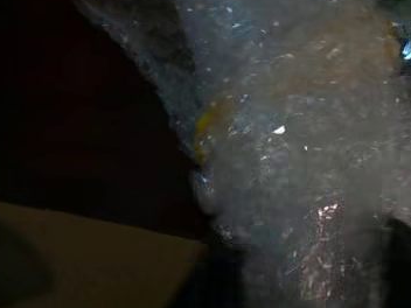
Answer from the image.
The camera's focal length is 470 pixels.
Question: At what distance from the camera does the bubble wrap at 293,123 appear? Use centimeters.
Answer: 10.0 cm

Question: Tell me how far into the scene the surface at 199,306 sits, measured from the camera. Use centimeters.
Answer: 7.9 cm

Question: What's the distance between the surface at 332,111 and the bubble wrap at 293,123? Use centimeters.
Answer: 1.0 cm

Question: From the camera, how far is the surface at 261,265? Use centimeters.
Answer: 9.6 cm

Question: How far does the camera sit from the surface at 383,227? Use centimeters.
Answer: 9.6 cm

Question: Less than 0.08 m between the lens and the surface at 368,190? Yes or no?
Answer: no

